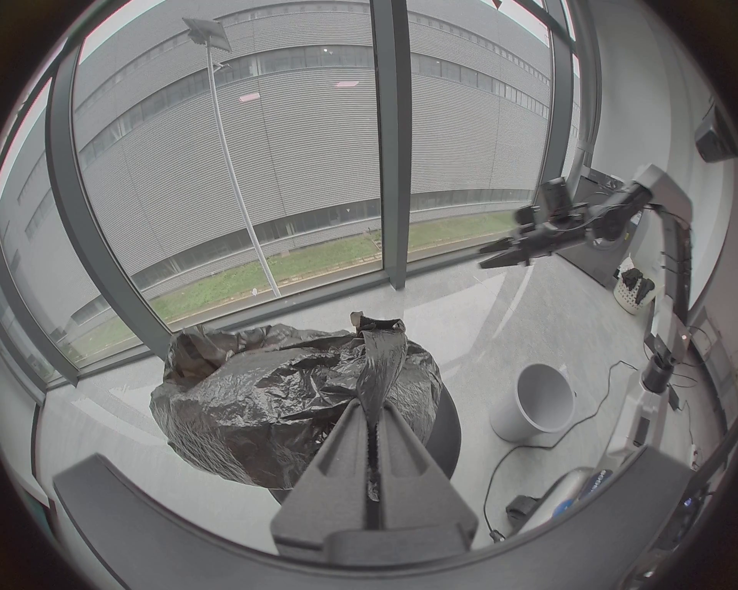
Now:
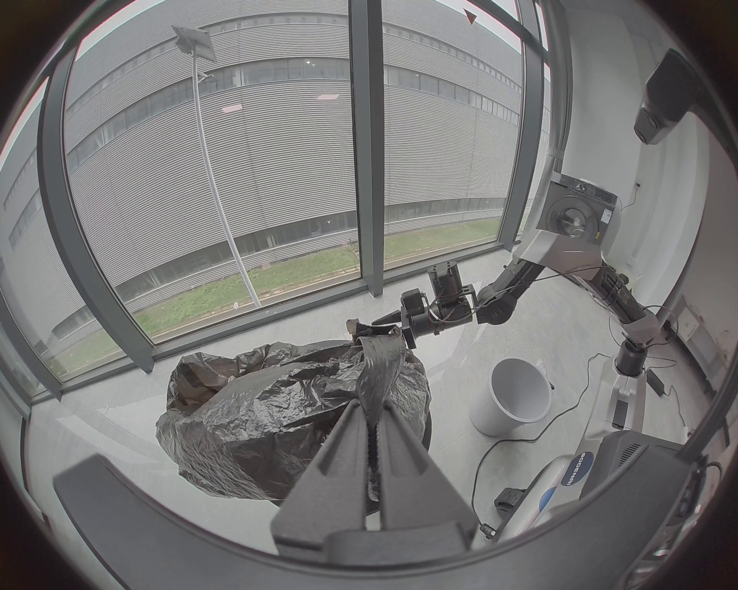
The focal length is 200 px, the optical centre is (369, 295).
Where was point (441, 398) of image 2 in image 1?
[460, 397]
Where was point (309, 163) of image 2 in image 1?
[330, 149]
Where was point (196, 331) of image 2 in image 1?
[215, 319]
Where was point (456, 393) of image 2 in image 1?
[477, 394]
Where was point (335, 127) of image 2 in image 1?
[356, 114]
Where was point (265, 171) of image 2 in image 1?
[284, 158]
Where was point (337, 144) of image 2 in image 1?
[359, 131]
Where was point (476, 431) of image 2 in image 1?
[495, 435]
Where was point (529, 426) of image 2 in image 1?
[548, 435]
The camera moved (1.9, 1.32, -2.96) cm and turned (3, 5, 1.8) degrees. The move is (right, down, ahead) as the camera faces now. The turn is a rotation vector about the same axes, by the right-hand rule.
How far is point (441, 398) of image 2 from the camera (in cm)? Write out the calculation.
Same point in image 1: (460, 397)
Lens distortion: too large to triangulate
Estimated depth ≈ 66.3 cm
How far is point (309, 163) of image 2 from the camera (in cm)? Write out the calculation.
Same point in image 1: (330, 149)
Lens distortion: too large to triangulate
Estimated depth ≈ 73.7 cm
